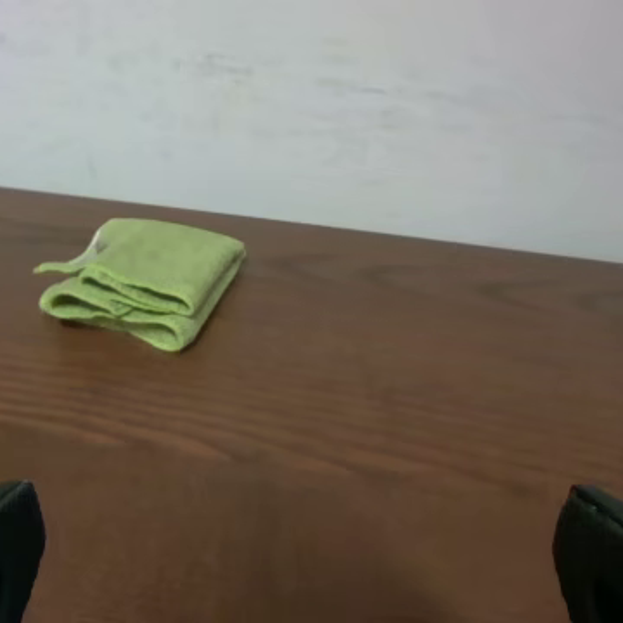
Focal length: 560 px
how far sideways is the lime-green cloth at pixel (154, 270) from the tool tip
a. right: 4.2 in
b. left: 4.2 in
b. left: 4.2 in
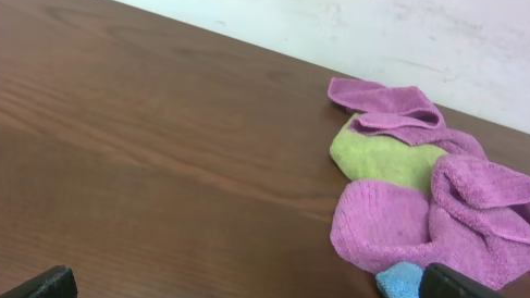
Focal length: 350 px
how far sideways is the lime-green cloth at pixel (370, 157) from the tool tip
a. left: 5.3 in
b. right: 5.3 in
b. right: 5.3 in
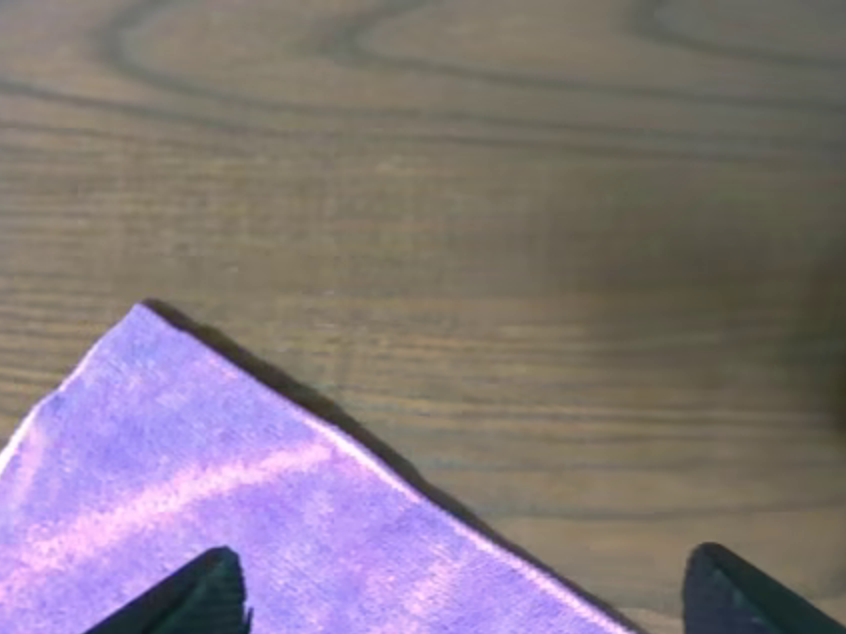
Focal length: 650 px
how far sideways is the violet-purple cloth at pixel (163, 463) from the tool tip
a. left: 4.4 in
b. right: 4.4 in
a. left: 4.4 in
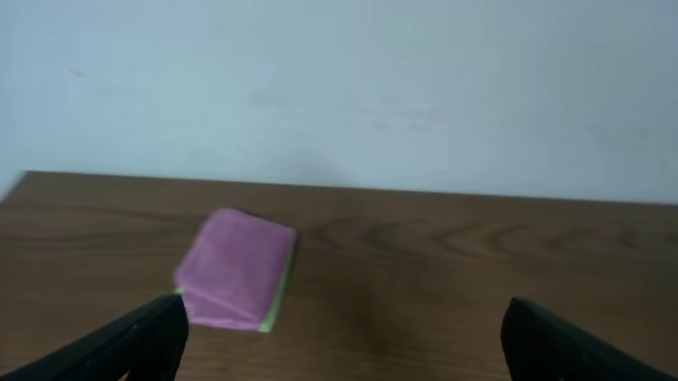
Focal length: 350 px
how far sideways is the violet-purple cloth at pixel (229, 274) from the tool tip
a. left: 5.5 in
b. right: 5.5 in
a. left: 5.5 in
